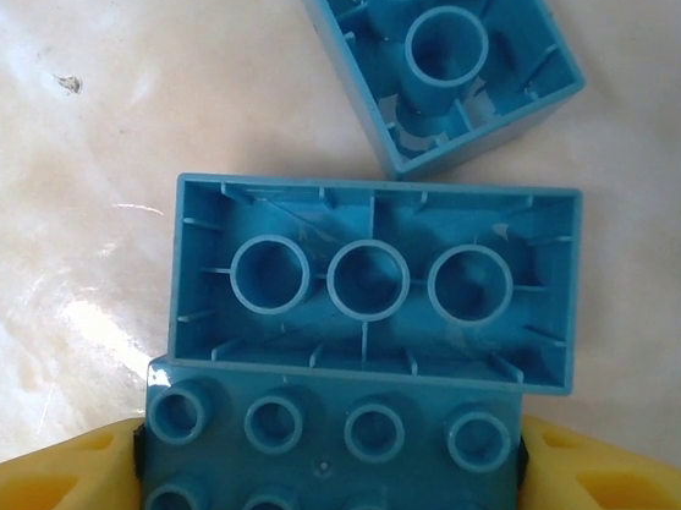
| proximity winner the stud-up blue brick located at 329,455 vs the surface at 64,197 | stud-up blue brick located at 329,455 |
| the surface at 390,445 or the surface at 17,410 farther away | surface at 17,410 |
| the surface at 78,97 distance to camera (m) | 0.104 |
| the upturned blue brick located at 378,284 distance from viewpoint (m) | 0.087 |
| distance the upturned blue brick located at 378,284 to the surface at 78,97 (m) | 0.078 |
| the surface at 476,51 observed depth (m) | 0.080 |
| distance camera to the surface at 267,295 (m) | 0.086 |
